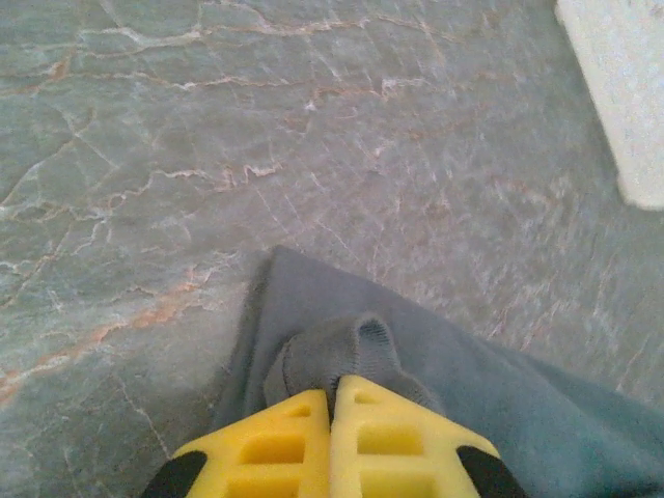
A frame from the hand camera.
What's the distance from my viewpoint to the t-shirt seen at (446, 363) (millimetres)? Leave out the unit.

173

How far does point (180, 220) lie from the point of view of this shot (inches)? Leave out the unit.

5.6

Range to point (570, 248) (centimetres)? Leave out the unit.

24.8

